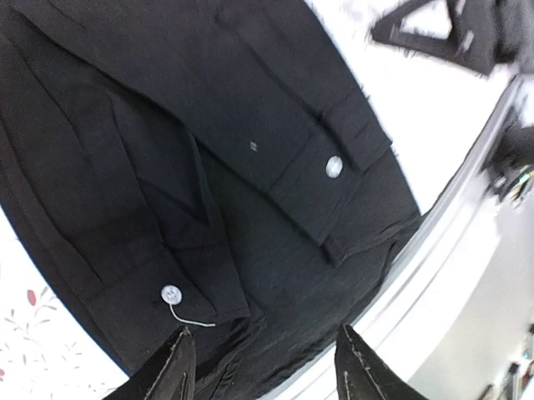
How far forward of the tool tip is the pale cuff button at (171, 295), along the tool axis?
48 mm.

I need to center on the pale cuff button at (171, 295). Shift left or right?
Left.

